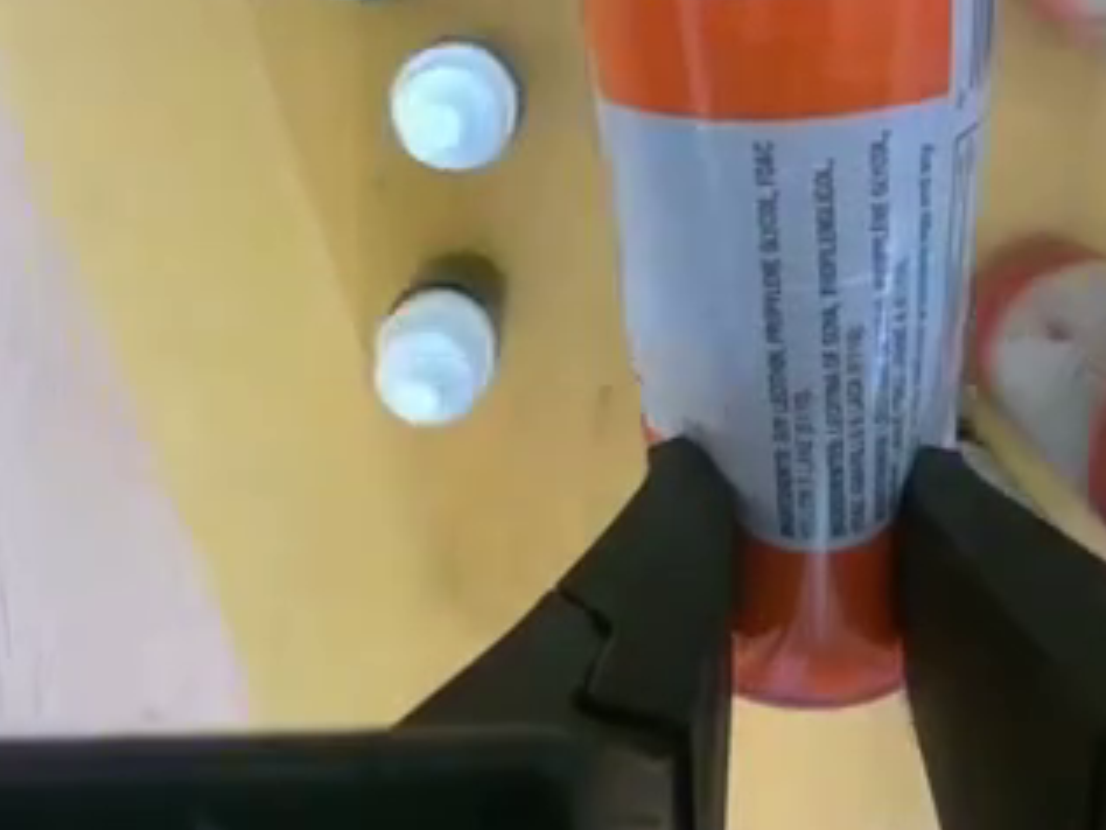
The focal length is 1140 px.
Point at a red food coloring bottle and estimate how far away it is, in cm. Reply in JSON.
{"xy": [785, 183], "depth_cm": 8.8}
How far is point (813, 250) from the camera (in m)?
0.090
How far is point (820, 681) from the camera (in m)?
0.103
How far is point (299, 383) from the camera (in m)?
0.205
